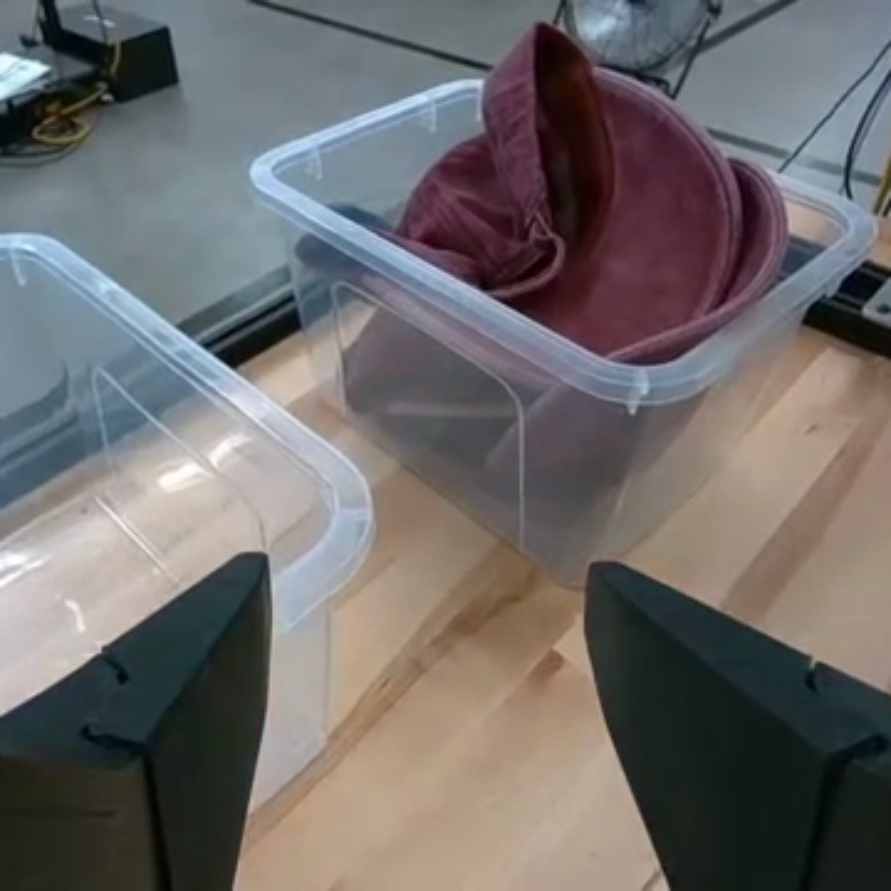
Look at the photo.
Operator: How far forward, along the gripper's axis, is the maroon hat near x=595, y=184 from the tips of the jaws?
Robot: Approx. 31.8 centimetres.
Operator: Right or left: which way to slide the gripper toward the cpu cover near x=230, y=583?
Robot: No cpu cover in view, so I can't say.
